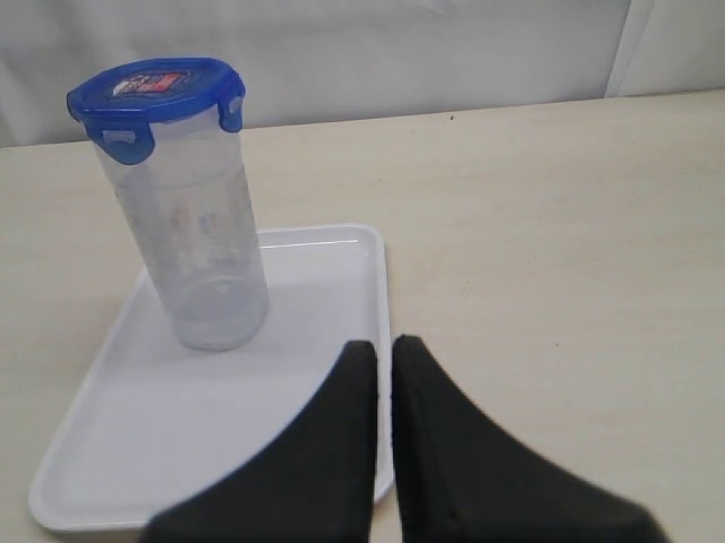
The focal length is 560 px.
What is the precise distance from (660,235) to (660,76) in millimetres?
320

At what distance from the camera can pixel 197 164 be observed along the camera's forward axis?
0.948 ft

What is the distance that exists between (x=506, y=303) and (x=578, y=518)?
1.137 ft

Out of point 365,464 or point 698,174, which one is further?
point 698,174

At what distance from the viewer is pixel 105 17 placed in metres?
0.640

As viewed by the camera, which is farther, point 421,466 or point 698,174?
point 698,174

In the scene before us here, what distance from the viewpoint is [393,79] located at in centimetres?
68.5

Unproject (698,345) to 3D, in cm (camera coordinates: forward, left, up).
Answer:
(34.7, -20.7, -6.0)

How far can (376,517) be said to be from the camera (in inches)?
10.84

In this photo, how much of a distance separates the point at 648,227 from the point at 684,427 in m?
0.199

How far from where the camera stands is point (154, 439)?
320 millimetres

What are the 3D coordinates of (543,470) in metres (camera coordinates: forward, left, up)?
(0.066, -0.021, -0.026)

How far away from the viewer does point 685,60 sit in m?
0.656

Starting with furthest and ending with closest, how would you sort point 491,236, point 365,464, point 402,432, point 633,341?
point 491,236 → point 633,341 → point 402,432 → point 365,464

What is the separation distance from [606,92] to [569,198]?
0.864 feet

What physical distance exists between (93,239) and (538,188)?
0.407 m

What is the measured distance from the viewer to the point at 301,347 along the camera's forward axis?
1.217 ft

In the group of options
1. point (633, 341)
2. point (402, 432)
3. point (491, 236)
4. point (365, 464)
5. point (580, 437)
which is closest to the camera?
point (365, 464)

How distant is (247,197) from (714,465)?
28.8cm

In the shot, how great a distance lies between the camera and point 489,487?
0.202 feet

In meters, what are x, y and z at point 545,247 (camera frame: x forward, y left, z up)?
(0.442, -0.145, 0.001)

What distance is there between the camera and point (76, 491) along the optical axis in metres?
0.296
